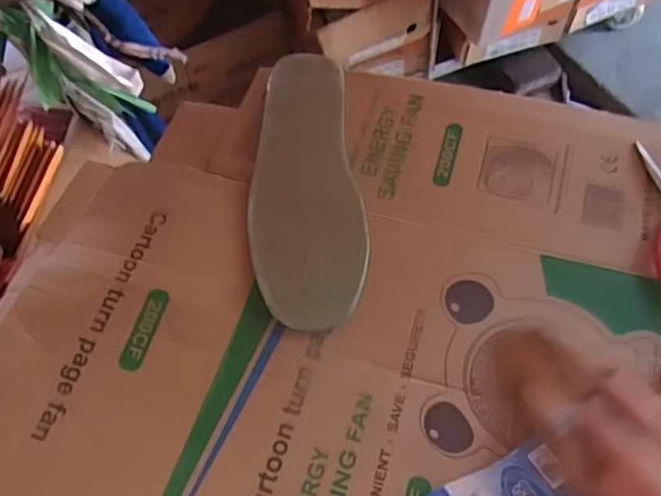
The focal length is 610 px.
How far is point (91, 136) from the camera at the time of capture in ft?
2.618

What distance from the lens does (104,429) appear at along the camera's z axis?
39.0 centimetres

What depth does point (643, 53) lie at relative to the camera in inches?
45.53

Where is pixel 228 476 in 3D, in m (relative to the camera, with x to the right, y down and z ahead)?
(-0.061, 0.137, 0.364)

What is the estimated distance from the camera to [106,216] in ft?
1.492

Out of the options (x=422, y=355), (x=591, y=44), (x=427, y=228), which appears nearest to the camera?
(x=422, y=355)

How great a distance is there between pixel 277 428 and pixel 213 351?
3.06 inches

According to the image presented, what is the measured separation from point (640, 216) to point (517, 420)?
0.187m

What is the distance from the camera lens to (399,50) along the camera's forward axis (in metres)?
0.979

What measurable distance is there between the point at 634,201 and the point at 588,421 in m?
0.184

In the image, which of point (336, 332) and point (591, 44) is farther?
point (591, 44)

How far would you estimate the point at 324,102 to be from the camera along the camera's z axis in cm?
51.0

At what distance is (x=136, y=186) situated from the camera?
47.2 cm

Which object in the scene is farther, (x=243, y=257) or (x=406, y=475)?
(x=243, y=257)

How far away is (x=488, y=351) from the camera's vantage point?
1.320 feet

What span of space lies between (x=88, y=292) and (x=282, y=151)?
180mm

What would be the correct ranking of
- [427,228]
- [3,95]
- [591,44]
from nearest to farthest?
[427,228] → [3,95] → [591,44]

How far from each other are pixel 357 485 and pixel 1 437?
216 mm

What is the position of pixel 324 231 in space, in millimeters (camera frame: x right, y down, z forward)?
(-4, -12, 450)

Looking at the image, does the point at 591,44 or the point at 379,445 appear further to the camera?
the point at 591,44

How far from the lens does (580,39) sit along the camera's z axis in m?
1.194

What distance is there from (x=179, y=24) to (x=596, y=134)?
2.458 feet

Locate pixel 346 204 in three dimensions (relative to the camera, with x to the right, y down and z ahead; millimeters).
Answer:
(12, -33, 461)
